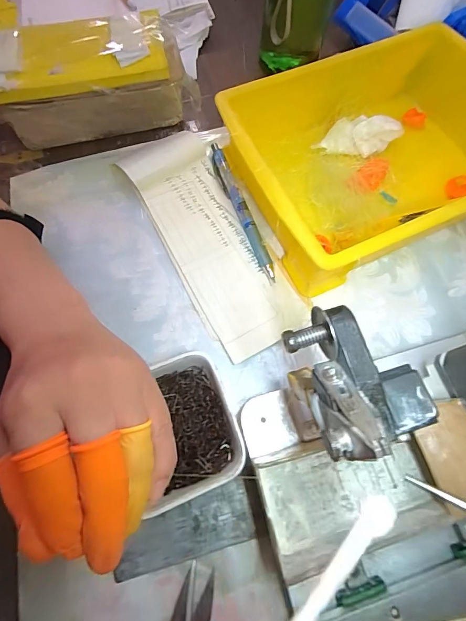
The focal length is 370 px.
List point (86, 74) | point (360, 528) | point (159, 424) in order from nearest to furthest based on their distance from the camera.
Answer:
point (360, 528) < point (159, 424) < point (86, 74)

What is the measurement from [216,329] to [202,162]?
0.528 ft

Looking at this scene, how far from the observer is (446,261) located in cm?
32.6

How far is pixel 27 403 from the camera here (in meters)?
0.156

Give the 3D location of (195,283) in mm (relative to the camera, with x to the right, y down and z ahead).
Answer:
(-32, -25, 309)

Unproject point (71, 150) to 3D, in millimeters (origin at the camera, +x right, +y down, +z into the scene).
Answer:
(-166, -164, 349)

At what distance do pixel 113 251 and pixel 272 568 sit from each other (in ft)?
0.815

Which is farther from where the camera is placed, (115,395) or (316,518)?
(316,518)

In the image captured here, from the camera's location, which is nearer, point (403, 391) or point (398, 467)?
point (403, 391)

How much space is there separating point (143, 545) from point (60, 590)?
0.052m

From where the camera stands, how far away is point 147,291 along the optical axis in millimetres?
309

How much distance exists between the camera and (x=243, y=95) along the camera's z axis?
0.944 ft

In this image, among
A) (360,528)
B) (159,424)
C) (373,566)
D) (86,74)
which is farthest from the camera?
(86,74)

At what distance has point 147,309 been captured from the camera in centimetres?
30.5

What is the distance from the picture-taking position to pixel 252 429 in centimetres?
26.4

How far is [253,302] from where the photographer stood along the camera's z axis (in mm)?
305

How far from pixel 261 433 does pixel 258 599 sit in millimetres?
89

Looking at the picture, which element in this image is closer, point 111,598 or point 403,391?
point 403,391

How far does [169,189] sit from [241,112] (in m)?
0.096

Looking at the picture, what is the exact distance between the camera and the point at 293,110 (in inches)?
12.59

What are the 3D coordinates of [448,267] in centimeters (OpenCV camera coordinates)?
(18.3, -4.0, 32.5)

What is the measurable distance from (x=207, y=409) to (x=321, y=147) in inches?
10.06

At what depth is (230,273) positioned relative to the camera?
0.312 m
